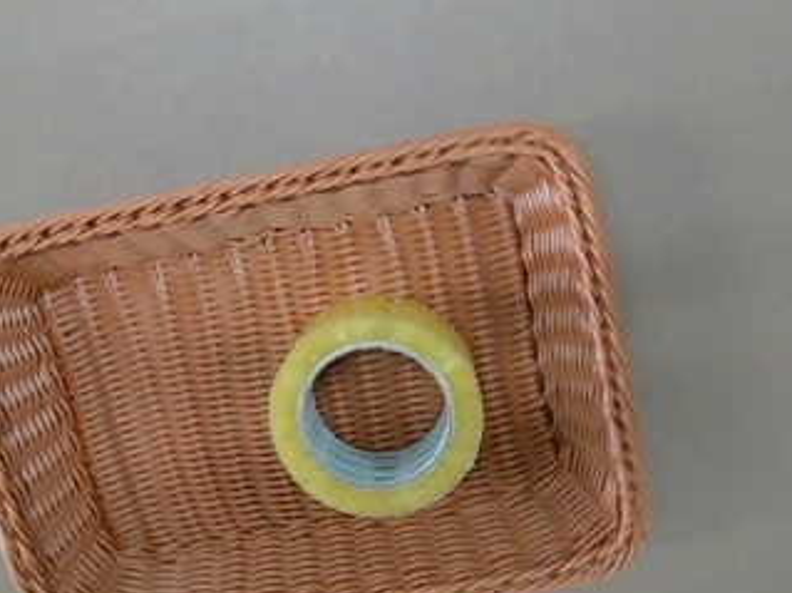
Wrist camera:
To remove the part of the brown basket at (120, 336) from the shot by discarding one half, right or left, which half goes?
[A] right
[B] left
[B]

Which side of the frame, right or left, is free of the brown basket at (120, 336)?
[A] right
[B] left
[A]

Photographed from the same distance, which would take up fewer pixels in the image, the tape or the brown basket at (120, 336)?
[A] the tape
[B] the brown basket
[A]

